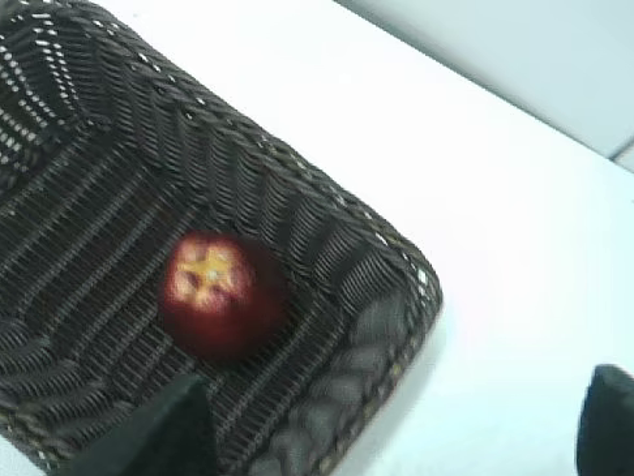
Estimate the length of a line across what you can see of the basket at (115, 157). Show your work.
True size ≈ 18.8 cm
Edge pixels: (10, 441), (248, 119)
Size in pixels = sqrt((248 - 10)^2 + (441 - 119)^2) = 400 px
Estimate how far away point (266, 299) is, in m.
0.366
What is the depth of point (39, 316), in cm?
38.1
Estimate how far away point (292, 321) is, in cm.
39.2
